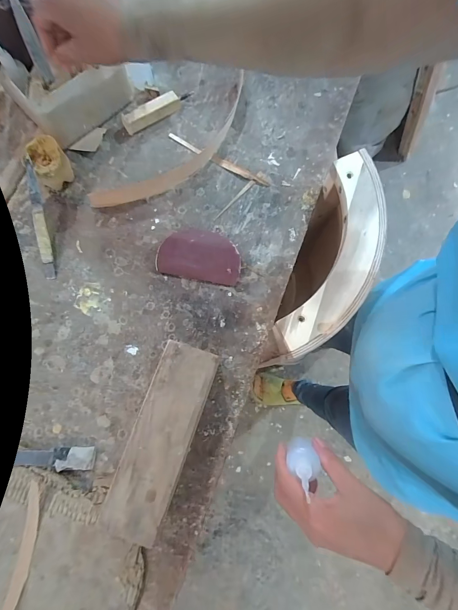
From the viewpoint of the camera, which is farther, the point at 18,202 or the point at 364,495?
the point at 18,202

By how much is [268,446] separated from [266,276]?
940mm

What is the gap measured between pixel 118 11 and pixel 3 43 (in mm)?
237

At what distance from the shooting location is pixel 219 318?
16.22 inches

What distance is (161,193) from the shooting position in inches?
18.06

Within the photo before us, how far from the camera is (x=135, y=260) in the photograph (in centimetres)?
43.1

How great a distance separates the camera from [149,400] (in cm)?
32.2

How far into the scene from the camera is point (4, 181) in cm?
46.1

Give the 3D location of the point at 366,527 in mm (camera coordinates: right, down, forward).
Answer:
(119, 193, 248)

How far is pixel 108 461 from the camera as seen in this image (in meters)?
0.367

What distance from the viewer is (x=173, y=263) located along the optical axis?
1.375 ft

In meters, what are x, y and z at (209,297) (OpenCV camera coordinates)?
(-0.028, -0.010, 0.419)

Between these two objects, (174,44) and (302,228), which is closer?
(174,44)

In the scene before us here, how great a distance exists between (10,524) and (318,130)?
0.708 meters

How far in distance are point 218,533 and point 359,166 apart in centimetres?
124.6

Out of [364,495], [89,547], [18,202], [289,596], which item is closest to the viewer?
[364,495]

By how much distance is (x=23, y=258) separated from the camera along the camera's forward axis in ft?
1.400

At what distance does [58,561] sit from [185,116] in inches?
25.54

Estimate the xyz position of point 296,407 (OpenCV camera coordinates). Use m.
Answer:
(0.274, 0.419, 1.166)

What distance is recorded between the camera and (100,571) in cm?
33.0

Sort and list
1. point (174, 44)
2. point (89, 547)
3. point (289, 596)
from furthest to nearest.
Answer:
point (289, 596)
point (89, 547)
point (174, 44)

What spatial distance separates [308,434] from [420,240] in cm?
100.8

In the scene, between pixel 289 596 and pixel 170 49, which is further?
pixel 289 596
